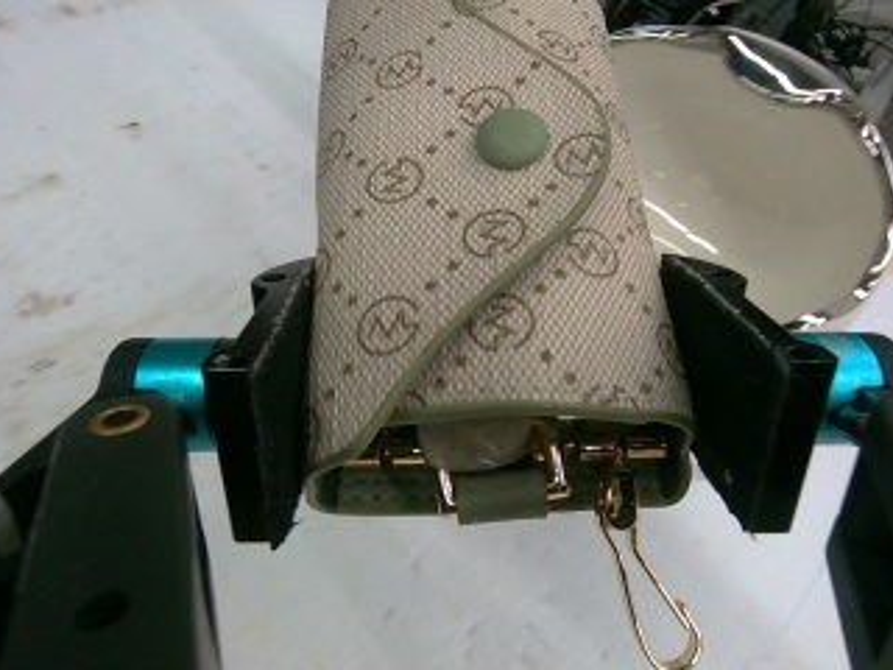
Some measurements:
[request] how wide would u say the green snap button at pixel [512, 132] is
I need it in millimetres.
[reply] ~12 mm
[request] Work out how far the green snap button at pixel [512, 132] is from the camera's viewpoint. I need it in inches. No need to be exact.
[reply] ~4 in
